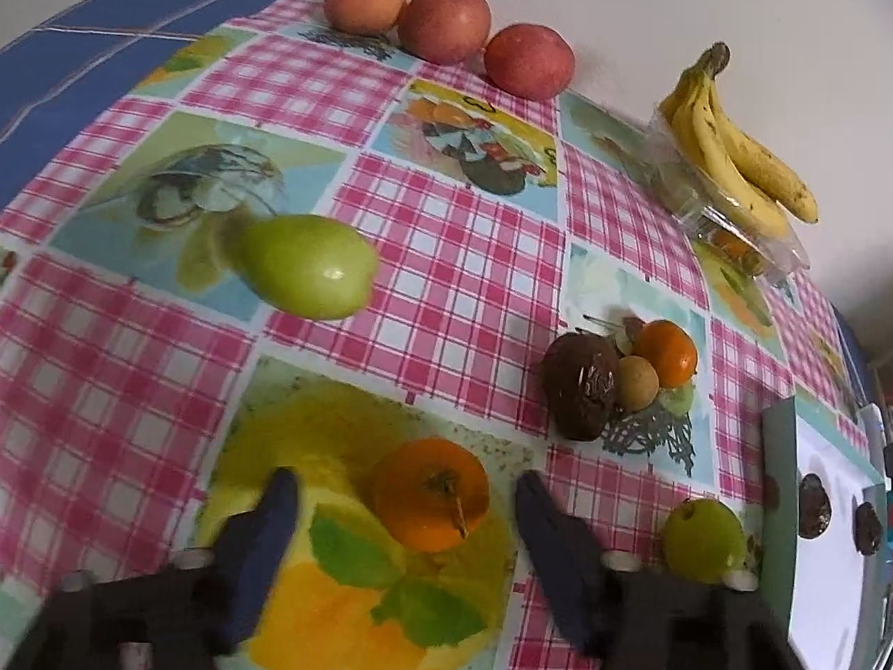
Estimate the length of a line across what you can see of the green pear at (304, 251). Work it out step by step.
Real size: about 3.5 cm
Endpoints: (291, 313), (312, 215)
Size in pixels = sqrt((312 - 291)^2 + (313 - 215)^2) = 100 px
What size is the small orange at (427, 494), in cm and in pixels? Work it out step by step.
Real size: about 3.4 cm
Endpoints: (387, 528), (476, 456)
Size in pixels = sqrt((476 - 387)^2 + (528 - 456)^2) = 114 px
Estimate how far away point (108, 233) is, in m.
0.150
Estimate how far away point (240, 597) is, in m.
0.070
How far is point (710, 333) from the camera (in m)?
0.224
